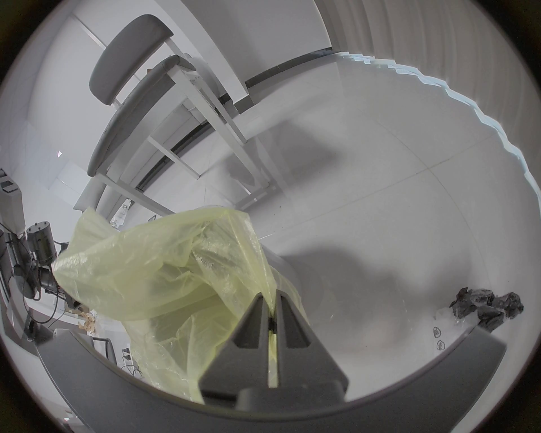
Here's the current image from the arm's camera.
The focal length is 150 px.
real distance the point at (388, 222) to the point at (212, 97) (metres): 0.758
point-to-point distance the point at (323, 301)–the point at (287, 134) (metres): 0.629
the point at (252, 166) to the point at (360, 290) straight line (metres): 0.420
